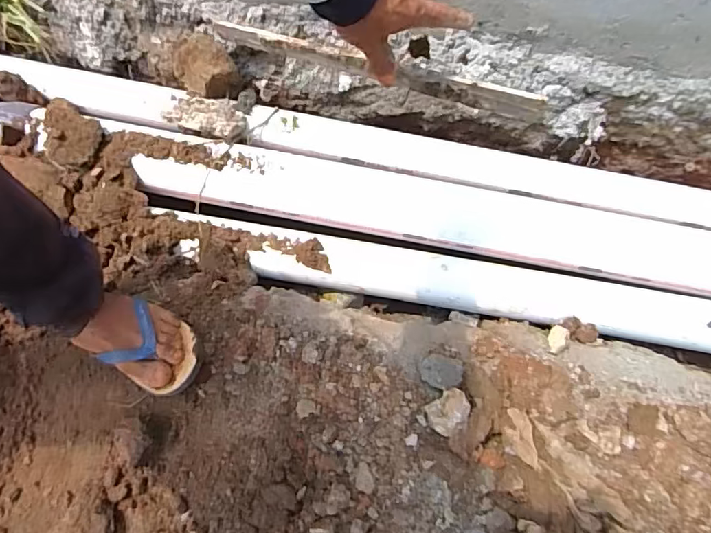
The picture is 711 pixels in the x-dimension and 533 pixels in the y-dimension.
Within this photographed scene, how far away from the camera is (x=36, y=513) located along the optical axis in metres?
0.664

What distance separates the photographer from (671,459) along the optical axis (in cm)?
66.8

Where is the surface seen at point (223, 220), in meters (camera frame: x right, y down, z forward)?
(-0.229, -0.080, 0.899)

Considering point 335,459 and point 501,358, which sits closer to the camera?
point 335,459

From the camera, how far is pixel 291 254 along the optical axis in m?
0.861

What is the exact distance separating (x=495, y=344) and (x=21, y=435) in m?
0.679

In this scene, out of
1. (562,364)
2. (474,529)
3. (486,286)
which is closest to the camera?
(474,529)

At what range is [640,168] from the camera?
100.4 centimetres

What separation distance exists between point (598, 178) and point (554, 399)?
0.445m

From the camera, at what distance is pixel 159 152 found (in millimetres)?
881

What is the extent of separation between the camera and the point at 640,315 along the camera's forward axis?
0.854m

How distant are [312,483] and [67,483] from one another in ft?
1.094

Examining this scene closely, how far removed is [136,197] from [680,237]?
3.046 ft

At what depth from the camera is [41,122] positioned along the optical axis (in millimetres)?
891

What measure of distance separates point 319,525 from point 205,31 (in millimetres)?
831

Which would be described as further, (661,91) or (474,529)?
(661,91)

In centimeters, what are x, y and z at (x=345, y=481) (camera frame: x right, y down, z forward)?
(-1.2, 26.9, 63.8)

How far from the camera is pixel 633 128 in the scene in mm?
942

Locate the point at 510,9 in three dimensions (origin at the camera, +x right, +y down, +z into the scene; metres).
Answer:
(0.239, -0.397, 0.827)

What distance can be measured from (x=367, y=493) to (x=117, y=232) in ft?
1.849

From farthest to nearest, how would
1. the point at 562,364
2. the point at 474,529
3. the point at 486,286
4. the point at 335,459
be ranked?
the point at 486,286 → the point at 562,364 → the point at 335,459 → the point at 474,529

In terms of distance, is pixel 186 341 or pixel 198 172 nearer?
pixel 186 341

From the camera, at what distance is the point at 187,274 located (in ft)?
2.817
